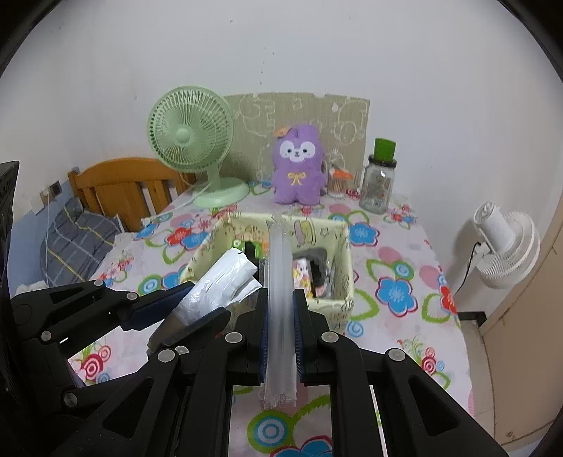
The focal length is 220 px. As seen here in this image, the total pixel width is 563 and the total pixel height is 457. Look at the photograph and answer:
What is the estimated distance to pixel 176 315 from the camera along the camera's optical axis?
12.1 cm

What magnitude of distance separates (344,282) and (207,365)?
197 mm

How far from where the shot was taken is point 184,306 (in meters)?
0.124

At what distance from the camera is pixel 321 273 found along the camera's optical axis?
0.965 feet

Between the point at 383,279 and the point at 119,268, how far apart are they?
52.7cm

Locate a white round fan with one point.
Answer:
(503, 246)

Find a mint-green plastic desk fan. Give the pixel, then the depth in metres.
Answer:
[192, 135], 0.396 metres

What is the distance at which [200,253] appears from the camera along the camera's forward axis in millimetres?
266

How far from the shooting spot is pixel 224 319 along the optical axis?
124 millimetres

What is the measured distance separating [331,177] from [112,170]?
906mm

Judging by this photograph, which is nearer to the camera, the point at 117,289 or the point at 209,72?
the point at 117,289

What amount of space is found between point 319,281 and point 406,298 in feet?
0.531

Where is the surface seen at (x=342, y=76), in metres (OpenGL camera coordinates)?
(0.167, 0.435, -0.435)

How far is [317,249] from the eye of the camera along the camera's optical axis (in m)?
0.319

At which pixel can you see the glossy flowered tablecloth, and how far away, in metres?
(398, 292), 0.320 metres

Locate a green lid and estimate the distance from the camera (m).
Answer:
[385,150], 0.424 m

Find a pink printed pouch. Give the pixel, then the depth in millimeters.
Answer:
(303, 272), 269 millimeters

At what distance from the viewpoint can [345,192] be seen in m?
0.578

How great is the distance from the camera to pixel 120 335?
0.254 m

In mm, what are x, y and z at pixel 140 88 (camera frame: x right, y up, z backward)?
(-501, 550, -511)

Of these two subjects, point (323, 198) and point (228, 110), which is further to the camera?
point (323, 198)

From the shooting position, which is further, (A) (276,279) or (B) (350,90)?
(B) (350,90)

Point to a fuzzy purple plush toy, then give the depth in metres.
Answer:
(298, 165), 0.509 metres
